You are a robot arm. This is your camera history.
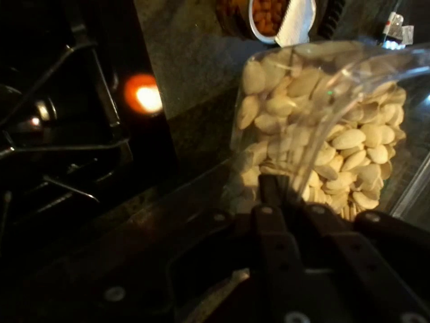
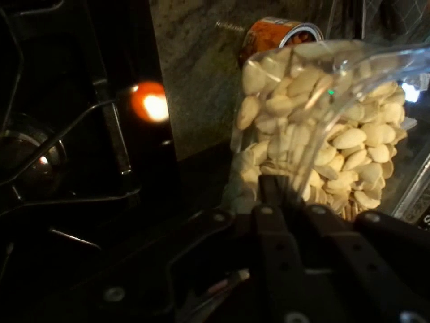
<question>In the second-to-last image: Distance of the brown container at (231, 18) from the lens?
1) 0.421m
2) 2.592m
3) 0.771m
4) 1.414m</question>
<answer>1</answer>
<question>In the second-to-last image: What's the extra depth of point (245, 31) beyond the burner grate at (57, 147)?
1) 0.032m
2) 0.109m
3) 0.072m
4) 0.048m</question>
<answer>2</answer>
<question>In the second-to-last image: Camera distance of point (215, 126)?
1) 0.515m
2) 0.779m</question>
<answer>1</answer>
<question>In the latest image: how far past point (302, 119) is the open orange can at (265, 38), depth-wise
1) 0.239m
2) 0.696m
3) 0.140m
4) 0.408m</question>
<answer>1</answer>
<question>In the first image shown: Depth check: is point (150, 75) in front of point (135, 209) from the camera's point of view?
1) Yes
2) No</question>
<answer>1</answer>
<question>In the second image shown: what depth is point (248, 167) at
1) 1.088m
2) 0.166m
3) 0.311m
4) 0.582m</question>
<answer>2</answer>
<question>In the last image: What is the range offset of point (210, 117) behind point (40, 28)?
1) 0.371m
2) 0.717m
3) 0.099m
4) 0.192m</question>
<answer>4</answer>
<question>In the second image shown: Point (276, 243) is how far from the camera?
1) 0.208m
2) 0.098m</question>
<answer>2</answer>
